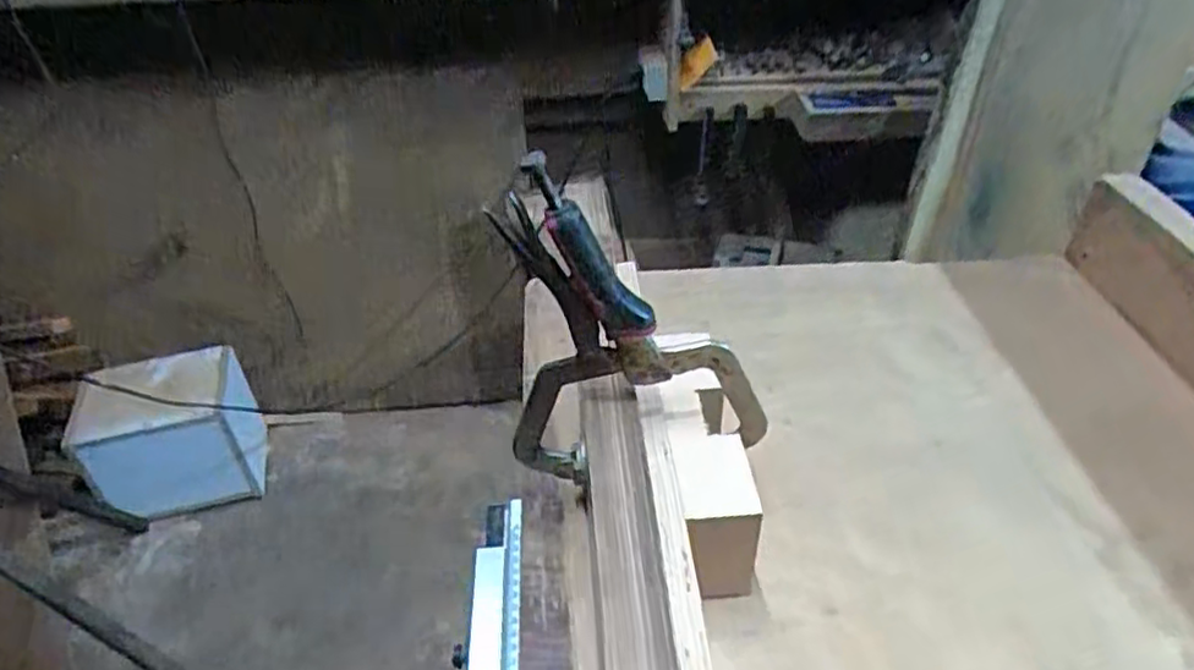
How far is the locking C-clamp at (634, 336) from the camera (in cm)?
47.9
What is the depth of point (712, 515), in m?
0.482
